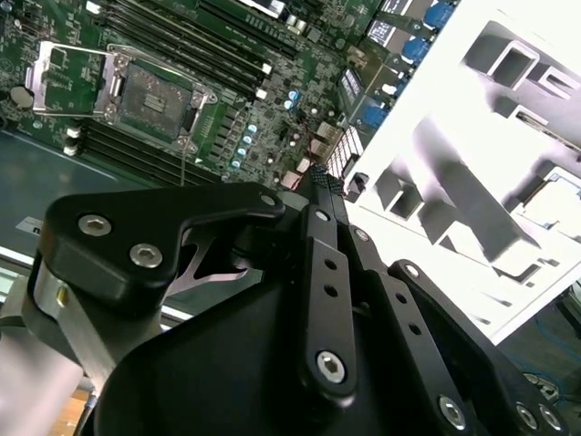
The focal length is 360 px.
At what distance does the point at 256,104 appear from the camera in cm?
33.4

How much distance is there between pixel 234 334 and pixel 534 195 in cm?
40.7

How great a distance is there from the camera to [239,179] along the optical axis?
376mm

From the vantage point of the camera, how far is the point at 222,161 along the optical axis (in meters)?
0.365

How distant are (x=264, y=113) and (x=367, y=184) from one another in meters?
0.165

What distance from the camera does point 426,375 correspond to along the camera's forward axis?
0.070 meters

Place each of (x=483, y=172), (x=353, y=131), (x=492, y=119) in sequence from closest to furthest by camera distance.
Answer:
(x=353, y=131) → (x=492, y=119) → (x=483, y=172)

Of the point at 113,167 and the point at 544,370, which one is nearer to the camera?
the point at 113,167

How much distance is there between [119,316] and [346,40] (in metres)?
0.298

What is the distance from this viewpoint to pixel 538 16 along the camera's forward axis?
29.8 centimetres

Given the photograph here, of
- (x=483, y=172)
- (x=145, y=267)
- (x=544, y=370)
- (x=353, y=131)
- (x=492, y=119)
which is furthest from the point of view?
(x=544, y=370)

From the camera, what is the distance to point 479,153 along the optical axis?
36.8 centimetres

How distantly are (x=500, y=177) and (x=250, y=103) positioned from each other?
0.271 meters

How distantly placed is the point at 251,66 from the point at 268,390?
0.301 meters

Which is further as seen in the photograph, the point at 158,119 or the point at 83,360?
the point at 158,119

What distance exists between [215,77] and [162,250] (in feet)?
0.924

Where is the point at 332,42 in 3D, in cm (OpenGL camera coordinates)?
(3.6, 14.9, -30.4)

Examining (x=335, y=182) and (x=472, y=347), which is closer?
(x=472, y=347)

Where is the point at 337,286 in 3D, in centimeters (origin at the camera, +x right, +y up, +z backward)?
(1.1, -1.6, -8.6)

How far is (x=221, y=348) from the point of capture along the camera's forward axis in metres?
0.065

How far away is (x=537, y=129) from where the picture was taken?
337 mm

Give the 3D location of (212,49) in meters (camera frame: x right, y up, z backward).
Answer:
(-0.067, 0.145, -0.309)

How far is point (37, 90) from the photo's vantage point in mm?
279
